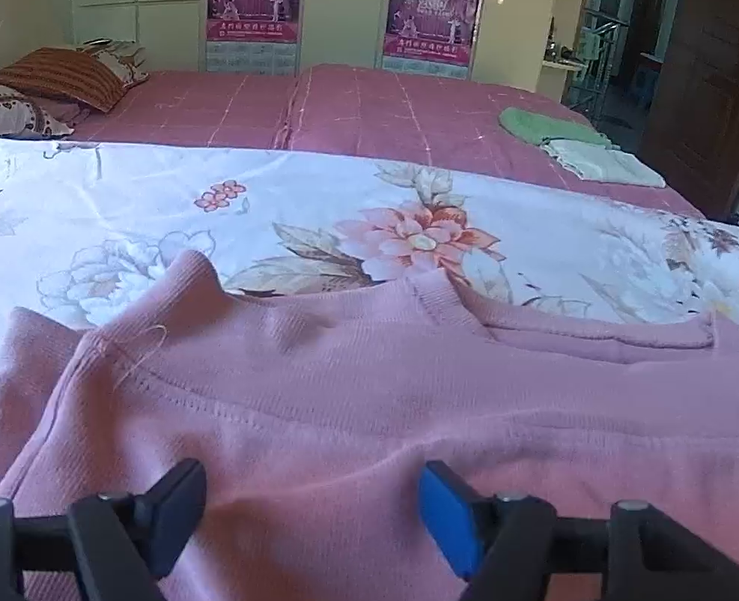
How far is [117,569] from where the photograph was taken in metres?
0.068

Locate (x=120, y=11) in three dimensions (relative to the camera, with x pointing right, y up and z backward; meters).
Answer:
(-0.997, 1.228, -1.935)

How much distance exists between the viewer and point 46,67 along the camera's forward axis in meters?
1.265

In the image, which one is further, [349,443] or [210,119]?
[210,119]

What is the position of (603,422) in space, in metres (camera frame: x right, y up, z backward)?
(0.093, -0.046, -0.202)

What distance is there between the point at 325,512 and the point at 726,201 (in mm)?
2968

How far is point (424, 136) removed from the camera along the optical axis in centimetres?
122.4

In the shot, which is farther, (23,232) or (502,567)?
(23,232)

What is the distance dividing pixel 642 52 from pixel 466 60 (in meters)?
3.617

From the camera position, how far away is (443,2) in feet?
6.802

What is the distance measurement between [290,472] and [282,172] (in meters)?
0.242

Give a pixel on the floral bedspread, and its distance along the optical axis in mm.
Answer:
(29,222), 279 mm

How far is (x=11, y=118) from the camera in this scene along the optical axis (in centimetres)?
99.9

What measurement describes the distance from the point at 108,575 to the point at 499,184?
37.2 cm

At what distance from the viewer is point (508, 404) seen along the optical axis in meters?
0.208

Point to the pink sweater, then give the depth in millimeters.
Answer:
[403, 402], 200 millimeters

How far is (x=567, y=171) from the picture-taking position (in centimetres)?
117.5

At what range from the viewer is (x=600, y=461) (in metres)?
0.179

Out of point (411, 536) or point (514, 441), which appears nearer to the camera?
point (411, 536)
